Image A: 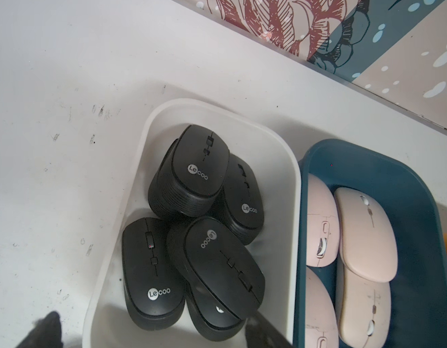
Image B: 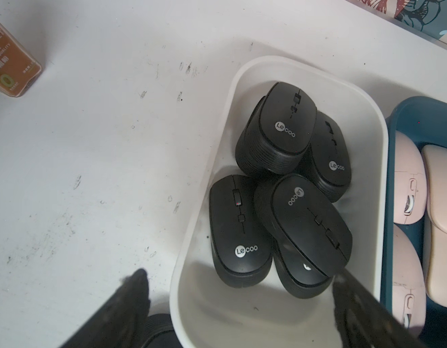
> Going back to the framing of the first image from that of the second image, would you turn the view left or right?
Right.
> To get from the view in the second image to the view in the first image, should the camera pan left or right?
Right.
